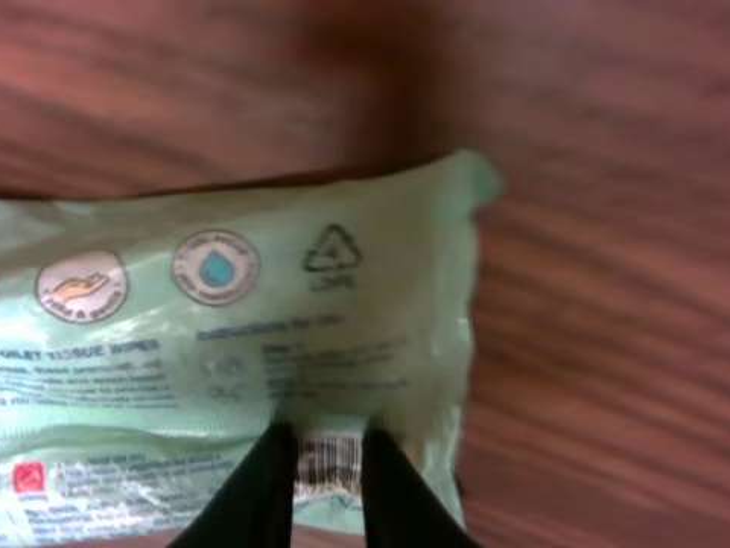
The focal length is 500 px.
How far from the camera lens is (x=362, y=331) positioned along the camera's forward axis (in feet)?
0.315

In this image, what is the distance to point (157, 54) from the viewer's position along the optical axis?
82mm

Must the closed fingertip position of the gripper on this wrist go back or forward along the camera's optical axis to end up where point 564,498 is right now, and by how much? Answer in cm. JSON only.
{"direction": "forward", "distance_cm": 2.1}

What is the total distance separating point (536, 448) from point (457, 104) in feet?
0.247

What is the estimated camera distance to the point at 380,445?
3.26 inches

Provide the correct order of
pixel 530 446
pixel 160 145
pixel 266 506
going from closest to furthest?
pixel 266 506 < pixel 160 145 < pixel 530 446

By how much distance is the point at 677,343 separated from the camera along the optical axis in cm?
10.1

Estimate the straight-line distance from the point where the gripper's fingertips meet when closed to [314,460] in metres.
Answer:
0.009

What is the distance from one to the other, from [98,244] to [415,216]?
60 mm

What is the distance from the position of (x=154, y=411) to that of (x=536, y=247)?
8.3cm

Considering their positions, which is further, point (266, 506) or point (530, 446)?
point (530, 446)

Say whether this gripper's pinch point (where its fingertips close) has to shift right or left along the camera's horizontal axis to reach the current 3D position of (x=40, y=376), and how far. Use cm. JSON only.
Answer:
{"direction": "left", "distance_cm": 5.8}

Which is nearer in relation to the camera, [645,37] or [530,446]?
[645,37]

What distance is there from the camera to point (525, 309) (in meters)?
0.099

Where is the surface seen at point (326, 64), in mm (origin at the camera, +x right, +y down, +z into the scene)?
(-7, -35, 83)

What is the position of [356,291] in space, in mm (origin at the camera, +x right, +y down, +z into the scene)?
(-2, 3, 93)

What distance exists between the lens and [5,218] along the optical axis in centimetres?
9.1

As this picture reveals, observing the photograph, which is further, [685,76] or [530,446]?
[530,446]

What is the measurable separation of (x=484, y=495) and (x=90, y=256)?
0.100 meters

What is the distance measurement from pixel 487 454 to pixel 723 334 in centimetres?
5.2

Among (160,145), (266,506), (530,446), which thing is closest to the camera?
(266,506)

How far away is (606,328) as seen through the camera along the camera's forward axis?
0.329ft

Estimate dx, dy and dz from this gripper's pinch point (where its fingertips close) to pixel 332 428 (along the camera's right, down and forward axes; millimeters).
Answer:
(0, -2, 9)

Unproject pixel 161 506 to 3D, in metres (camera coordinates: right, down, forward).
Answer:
(-0.045, 0.052, 0.107)

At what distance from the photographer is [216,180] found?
0.090 m

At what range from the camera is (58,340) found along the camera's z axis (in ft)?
0.293
